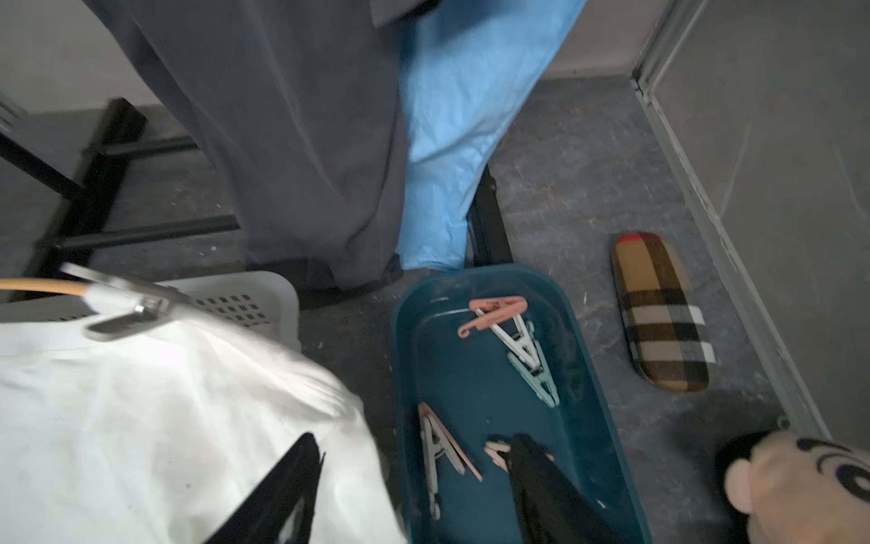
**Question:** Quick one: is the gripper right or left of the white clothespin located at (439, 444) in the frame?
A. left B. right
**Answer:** A

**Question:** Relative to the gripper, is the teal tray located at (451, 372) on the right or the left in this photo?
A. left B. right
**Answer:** B

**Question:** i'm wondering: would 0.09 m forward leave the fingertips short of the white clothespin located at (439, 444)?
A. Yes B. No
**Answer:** A

